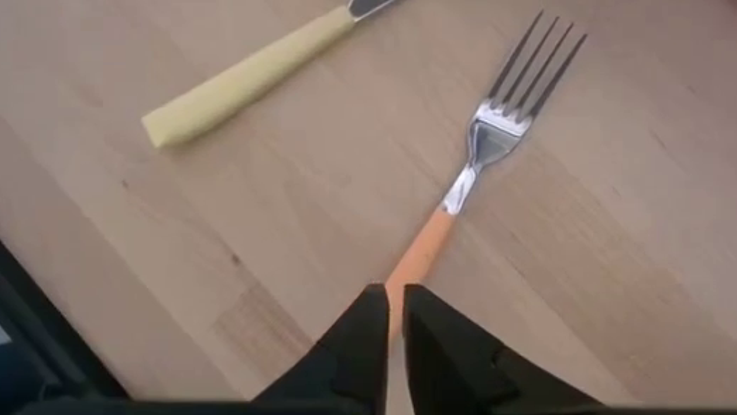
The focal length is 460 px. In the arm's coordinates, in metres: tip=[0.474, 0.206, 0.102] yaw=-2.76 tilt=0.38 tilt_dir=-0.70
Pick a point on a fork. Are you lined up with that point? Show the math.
Fork: at (510, 107)
Spot straight below the gripper: (414, 260)
Gap right in the image ≈ 0.042 m
Gap up in the image ≈ 0.068 m
Image right, in the arm's axes = (cos(yaw), sin(yaw)) = (cos(-2.76), sin(-2.76)) = (-0.928, -0.372)
Image up, in the arm's axes = (-sin(yaw), cos(yaw)) = (0.372, -0.928)
Move = gap right * image right + gap up * image up = 0.042 * (-0.928, -0.372) + 0.068 * (0.372, -0.928) = (-0.014, -0.079) m
New position = tip + move = (0.474, 0.206) + (-0.014, -0.079) = (0.460, 0.127) m
Length of the move = sqrt((-0.014)^2 + (-0.079)^2) = 0.080 m
Lined up (within 0.02 m)? 0.080 >= 0.02, so no
